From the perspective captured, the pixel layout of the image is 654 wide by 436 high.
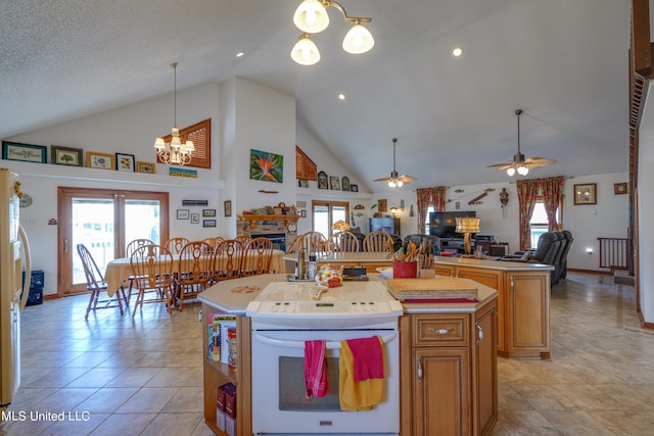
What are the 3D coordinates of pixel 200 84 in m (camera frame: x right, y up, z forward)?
(-2.71, 2.87, 6.59)

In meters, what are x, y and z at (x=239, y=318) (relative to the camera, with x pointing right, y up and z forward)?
(-0.45, -0.52, 1.60)

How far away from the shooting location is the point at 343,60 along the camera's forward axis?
5.77m

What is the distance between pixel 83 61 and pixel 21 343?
9.97 ft

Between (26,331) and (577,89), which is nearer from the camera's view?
(26,331)

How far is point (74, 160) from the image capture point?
17.6ft

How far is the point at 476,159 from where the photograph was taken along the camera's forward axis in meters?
7.89

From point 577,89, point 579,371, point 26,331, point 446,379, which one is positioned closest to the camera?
point 446,379

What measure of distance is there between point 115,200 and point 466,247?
621cm

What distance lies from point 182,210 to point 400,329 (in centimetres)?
611

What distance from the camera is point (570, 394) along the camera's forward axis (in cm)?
231

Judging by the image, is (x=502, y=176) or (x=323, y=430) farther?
(x=502, y=176)

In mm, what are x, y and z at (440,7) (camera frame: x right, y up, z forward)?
(1549, 2862, 4172)

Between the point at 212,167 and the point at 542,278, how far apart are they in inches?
251

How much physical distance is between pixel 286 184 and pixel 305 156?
1974 mm

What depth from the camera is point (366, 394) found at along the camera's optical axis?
1511mm

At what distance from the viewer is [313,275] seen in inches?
89.1

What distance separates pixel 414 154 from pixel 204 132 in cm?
536

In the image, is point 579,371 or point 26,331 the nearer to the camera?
point 579,371

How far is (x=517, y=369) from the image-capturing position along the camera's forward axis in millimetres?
2705

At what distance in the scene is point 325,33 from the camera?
4770mm

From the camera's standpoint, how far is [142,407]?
86.0 inches

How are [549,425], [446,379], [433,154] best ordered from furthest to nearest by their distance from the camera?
[433,154] → [549,425] → [446,379]
